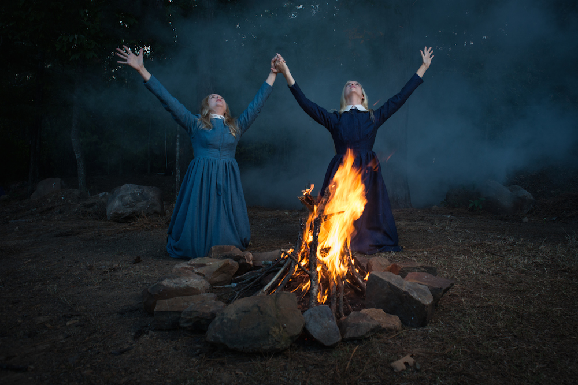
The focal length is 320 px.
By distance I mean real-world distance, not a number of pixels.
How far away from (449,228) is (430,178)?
14.7 ft

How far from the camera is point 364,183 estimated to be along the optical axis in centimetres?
326

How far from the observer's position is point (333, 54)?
825 centimetres

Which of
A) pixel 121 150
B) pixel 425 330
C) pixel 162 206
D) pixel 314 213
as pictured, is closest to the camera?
pixel 425 330

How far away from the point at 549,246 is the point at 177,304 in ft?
10.6

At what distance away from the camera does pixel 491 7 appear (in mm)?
8898

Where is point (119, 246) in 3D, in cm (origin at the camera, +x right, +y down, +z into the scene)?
(-192, 61, 369)

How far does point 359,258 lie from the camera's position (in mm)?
2490

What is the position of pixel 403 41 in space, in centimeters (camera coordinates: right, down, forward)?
(204, -271, 582)

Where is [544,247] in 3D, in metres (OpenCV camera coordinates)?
(2.28, 0.49, 2.89)

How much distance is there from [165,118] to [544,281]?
43.9ft

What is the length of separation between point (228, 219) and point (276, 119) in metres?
6.68

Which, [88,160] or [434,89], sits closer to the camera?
[434,89]

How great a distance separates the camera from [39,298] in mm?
2133

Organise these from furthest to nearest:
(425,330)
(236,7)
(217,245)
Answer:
(236,7)
(217,245)
(425,330)

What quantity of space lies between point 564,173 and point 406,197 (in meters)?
5.42

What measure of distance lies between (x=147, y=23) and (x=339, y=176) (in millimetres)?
5851

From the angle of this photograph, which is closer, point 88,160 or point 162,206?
point 162,206

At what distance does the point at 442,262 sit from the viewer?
8.80 ft

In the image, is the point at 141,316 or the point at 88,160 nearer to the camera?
the point at 141,316

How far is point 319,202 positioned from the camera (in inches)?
89.0

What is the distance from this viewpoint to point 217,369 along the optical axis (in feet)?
4.43

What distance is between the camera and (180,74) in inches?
291
